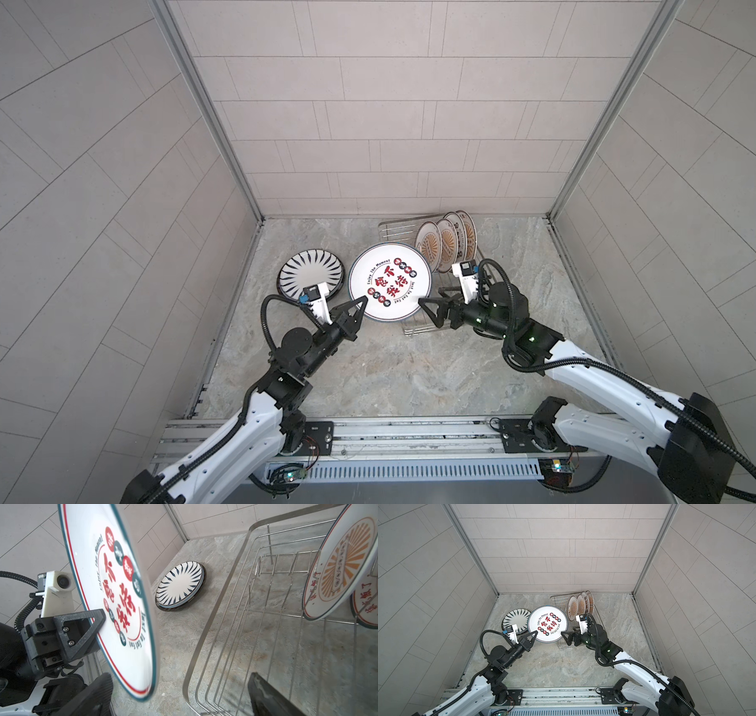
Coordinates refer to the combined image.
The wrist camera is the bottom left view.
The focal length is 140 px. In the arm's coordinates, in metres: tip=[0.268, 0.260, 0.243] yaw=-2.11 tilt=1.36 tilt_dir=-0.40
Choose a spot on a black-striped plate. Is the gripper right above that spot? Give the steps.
Black-striped plate: pixel (180, 584)
Spot straight below the gripper: (174, 681)
Offset right in the image ≈ -0.093 m, ignoring height (the point only appears right of the landing spot because of the viewpoint)
Offset up in the image ≈ 0.395 m
Image right, in the arm's axes = (cos(yaw), sin(yaw)) = (cos(-2.11), sin(-2.11)) = (-0.513, -0.858)
Image up, in the arm's axes = (-sin(yaw), cos(yaw)) = (0.858, -0.513)
Move = offset right · image right + offset up · image up = -0.093 · (-0.513, -0.858) + 0.395 · (0.858, -0.513) = (0.387, -0.123) m
Goal = tip + move = (0.268, 0.260) + (0.387, -0.123) = (0.655, 0.137) m
Distance to move = √(0.387² + (-0.123)²) = 0.406 m
Lined up (within 0.02 m)? 0.406 ≥ 0.02, so no
